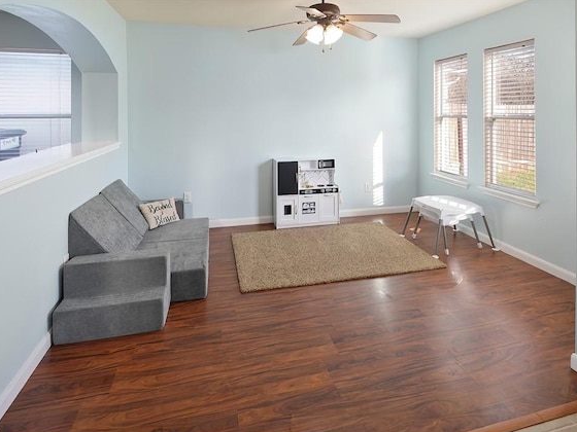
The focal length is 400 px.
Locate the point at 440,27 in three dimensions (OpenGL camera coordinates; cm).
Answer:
(186, 231, -483)

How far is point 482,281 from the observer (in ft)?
11.0

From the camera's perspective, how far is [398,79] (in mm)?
5610

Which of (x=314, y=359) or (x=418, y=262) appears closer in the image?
(x=314, y=359)

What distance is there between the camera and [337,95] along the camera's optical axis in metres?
5.43

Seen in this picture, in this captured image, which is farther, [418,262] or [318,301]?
[418,262]

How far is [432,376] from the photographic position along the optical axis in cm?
209

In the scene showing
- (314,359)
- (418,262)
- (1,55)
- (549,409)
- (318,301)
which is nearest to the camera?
(549,409)

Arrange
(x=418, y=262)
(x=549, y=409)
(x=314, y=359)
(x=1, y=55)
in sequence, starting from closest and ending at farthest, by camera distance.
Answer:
(x=549, y=409)
(x=314, y=359)
(x=418, y=262)
(x=1, y=55)

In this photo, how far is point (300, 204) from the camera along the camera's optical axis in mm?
5148

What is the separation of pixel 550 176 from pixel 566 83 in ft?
2.56

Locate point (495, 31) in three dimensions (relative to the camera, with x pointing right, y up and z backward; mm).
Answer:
(2130, 1907, -4072)

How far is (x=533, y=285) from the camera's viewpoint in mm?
3250

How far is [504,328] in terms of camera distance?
8.41 ft

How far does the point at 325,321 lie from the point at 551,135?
2.61 meters

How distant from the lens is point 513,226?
156 inches

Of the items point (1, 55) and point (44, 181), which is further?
point (1, 55)

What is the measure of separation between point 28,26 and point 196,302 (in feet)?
13.4

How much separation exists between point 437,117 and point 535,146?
5.94 ft

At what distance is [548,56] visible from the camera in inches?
134

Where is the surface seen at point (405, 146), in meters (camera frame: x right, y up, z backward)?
(1.71, 1.02, -5.78)

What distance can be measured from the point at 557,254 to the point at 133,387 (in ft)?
11.5

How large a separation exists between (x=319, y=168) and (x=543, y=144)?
8.33ft
